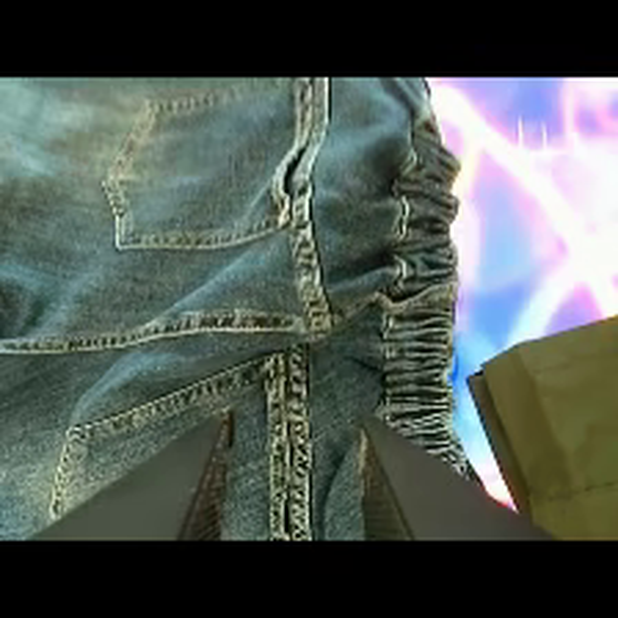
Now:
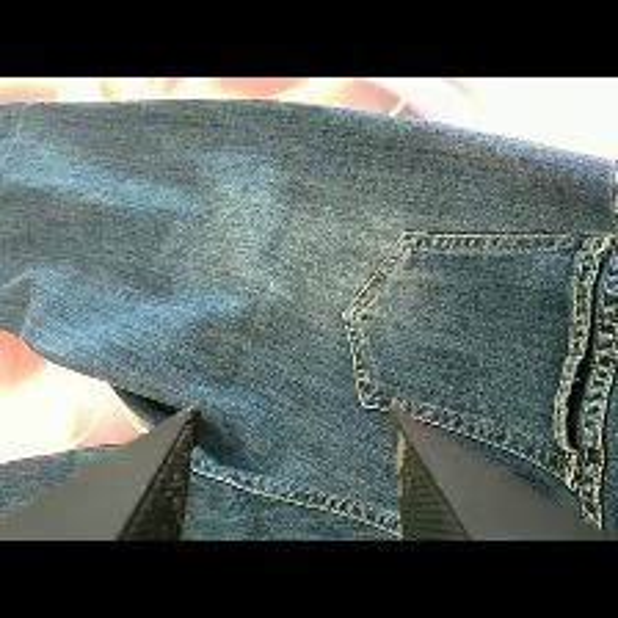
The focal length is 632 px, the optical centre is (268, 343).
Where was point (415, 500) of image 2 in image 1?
on the gripper
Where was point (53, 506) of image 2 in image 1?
on the gripper
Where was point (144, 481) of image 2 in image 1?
on the gripper
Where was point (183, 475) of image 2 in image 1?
on the gripper
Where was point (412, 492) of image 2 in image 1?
on the gripper
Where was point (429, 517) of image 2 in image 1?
on the gripper
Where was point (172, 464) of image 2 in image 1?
on the gripper
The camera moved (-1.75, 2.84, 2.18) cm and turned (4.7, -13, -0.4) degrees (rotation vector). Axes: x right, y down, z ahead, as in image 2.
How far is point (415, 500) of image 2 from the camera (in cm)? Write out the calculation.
Same point in image 1: it moves with the camera, so can't triangulate
Depth by eye ≈ 14.8 cm
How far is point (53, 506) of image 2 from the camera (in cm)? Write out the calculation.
Same point in image 1: it moves with the camera, so can't triangulate
Depth by eye ≈ 11.0 cm
